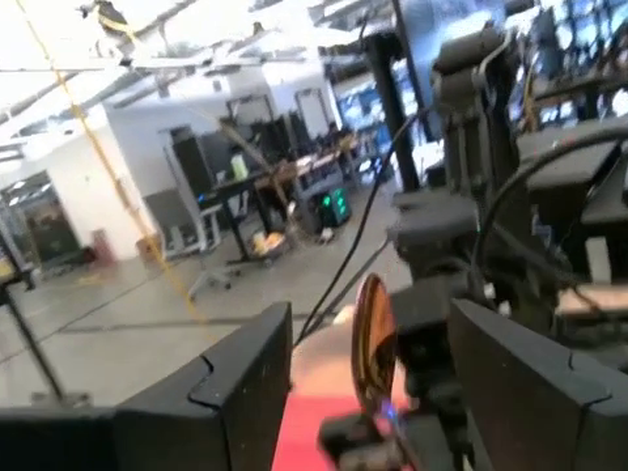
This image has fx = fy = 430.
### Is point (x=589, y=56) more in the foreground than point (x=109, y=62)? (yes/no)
yes

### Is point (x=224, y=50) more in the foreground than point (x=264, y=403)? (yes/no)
no

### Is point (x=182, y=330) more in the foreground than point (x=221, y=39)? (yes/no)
yes

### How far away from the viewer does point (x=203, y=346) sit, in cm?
306 centimetres

